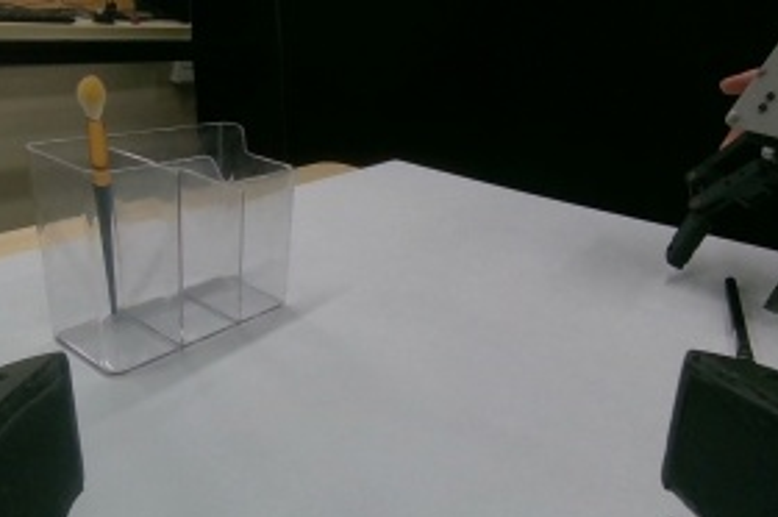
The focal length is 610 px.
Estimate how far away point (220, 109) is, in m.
1.467
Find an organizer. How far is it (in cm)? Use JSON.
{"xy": [165, 243], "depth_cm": 28.4}
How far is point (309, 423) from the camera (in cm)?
27.5
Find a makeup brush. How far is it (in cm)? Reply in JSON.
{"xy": [93, 93], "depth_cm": 21.6}
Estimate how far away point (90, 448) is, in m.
0.248
